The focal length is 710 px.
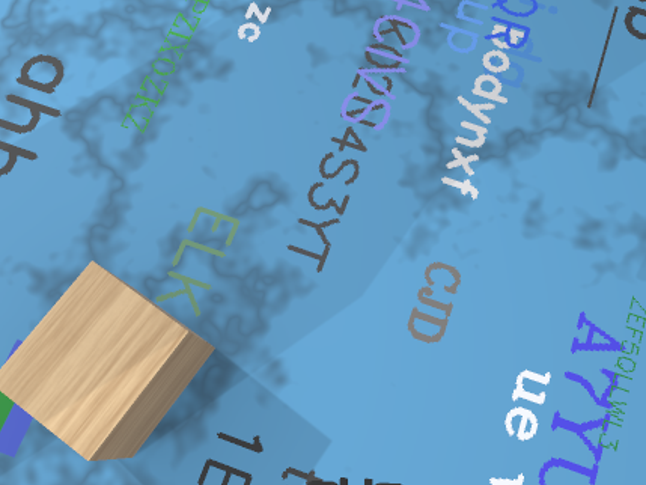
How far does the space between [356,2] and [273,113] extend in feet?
0.155

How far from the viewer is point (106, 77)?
0.729ft

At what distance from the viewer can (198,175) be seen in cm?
21.2

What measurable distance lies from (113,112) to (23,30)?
0.042m

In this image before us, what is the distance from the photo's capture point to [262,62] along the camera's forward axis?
0.725 ft

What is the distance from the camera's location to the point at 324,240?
0.671 feet

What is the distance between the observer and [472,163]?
20.8cm

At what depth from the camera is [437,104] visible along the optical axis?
0.702 ft

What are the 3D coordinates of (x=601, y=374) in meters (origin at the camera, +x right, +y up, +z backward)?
(0.076, -0.036, -0.190)

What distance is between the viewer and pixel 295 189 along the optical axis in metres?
0.209

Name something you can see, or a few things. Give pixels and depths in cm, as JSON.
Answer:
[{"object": "block", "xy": [103, 366], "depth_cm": 16.7}]

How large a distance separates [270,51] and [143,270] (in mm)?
78

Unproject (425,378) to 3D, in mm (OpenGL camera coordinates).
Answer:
(28, -37, -193)

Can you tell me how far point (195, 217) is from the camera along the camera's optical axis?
0.684ft
